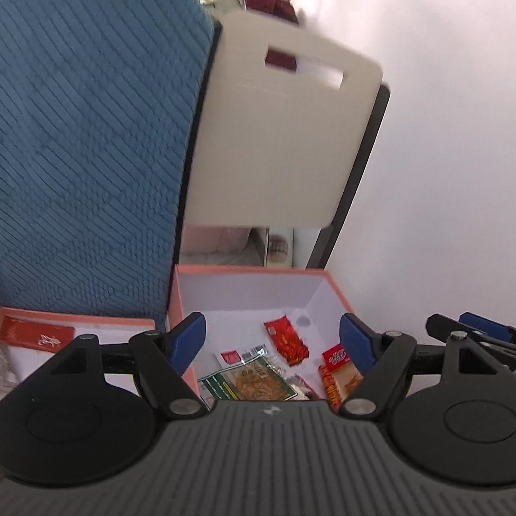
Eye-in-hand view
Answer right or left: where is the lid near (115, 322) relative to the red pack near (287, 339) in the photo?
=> left
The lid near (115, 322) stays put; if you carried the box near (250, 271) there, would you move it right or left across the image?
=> left
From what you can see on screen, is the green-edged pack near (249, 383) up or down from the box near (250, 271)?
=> down
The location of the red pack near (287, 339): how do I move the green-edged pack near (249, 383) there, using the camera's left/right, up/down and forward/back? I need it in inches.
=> 2.5 right / 1.8 up / 3.9 forward
